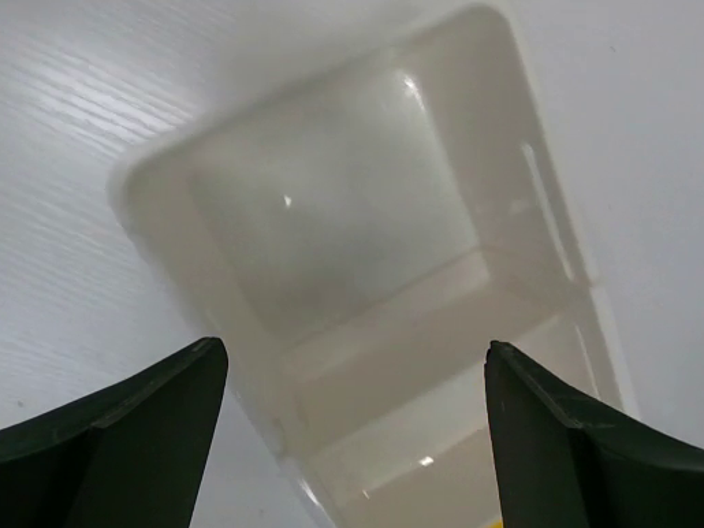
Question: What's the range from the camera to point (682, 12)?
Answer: 29.0 cm

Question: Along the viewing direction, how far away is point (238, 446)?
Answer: 29.5 cm

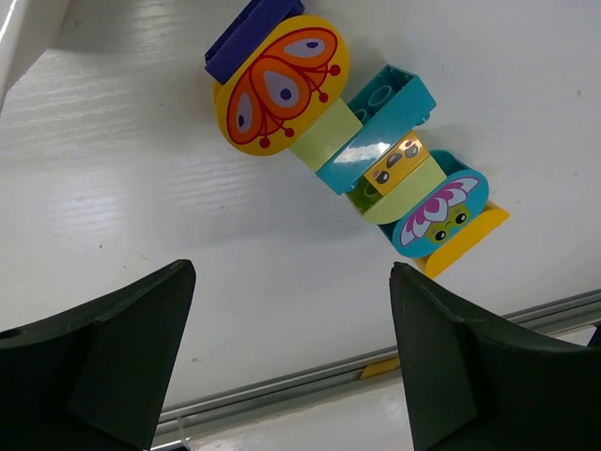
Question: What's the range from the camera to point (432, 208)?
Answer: 20.4 cm

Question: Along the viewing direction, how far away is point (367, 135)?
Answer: 17.2 cm

